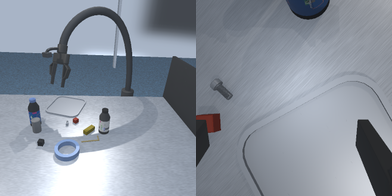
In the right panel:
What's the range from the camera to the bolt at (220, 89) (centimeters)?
Around 32.6 cm.
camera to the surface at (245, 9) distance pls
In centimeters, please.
33.2 cm or so.
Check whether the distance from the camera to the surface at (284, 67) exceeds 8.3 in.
yes
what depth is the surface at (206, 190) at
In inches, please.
Looks like 13.5 in.
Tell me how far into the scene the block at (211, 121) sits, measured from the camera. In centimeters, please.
I'd say 31.7 cm.
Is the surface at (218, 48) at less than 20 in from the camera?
yes
